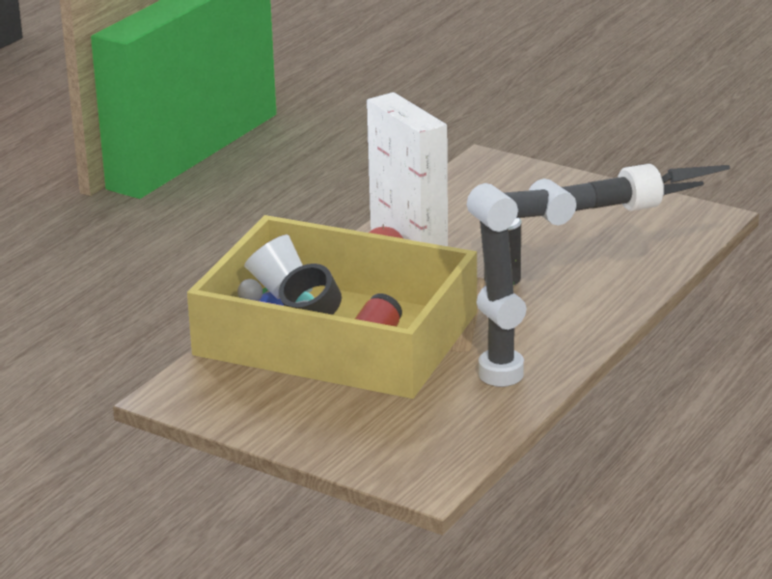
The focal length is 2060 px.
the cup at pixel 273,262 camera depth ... 344 cm
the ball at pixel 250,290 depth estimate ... 345 cm
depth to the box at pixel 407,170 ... 363 cm
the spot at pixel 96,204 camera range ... 565 cm
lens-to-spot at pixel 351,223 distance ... 551 cm
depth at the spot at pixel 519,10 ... 685 cm
